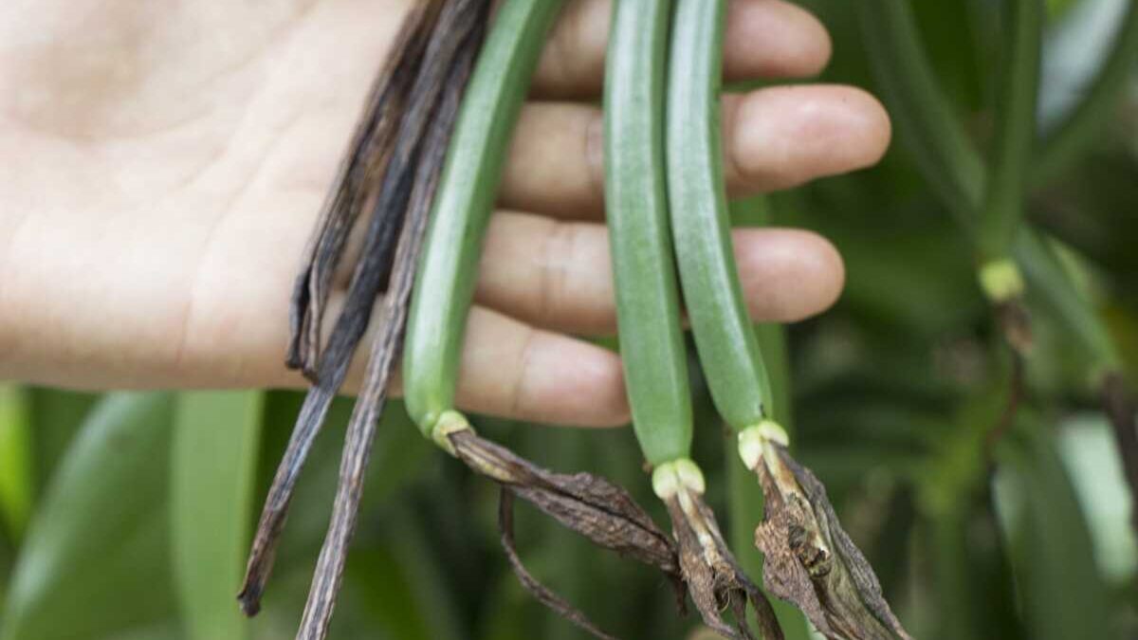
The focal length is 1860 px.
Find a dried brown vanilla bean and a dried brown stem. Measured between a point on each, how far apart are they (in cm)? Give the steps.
Dried brown vanilla bean: at (388, 346), depth ≈ 36.3 cm
Dried brown stem: at (573, 511), depth ≈ 33.6 cm
Gap across the image ≈ 4.6 cm
Depth gap = 36.3 - 33.6 = 2.7 cm
Distance = sqrt(gap across the image^2 + depth gap^2) = sqrt(4.6^2 + 2.7^2) = 5.3 cm
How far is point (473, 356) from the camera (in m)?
0.384
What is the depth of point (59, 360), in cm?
39.7
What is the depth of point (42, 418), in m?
0.512
